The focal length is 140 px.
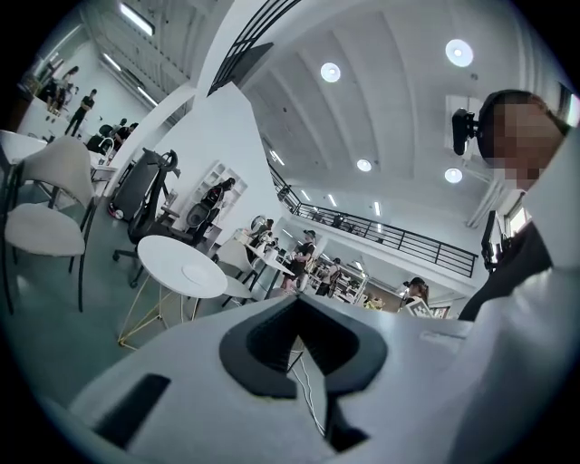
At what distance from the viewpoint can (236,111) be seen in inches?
99.82

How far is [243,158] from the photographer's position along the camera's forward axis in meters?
3.057

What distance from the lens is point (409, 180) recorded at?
4359 millimetres

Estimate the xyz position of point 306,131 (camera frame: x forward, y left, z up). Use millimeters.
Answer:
(5301, -538, 4372)

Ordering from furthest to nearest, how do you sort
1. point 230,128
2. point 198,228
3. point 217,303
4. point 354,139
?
point 354,139 → point 230,128 → point 198,228 → point 217,303

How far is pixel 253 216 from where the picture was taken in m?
3.786

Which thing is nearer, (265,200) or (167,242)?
(167,242)

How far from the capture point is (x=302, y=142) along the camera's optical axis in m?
5.915

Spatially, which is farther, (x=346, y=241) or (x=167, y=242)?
(x=346, y=241)

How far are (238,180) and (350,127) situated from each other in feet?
14.661

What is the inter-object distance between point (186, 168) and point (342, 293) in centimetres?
541.7

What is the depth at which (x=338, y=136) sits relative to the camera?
4787mm

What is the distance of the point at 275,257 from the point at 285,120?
633.6 centimetres

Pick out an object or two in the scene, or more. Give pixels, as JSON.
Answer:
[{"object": "tabletop", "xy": [153, 257]}]

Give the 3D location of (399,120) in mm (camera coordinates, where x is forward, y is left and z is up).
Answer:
(2973, -3281, 3444)

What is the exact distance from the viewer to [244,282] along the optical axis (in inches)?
54.70

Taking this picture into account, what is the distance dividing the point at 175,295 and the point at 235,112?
378.4cm

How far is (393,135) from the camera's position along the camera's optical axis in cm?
348.8
